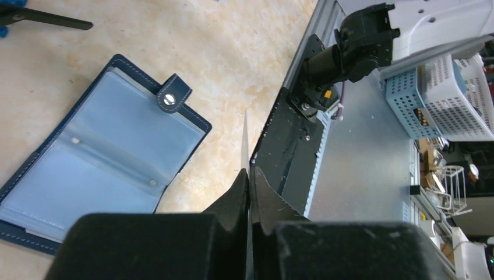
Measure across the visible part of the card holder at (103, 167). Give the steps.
Actual size ≈ 16.1 cm
Opposite edges: (35, 249), (180, 79)
Apparent size = √((180 − 35)² + (249 − 79)²) = 223 px
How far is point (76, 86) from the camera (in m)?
0.21
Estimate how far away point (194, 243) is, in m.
0.03
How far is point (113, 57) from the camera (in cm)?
20.0
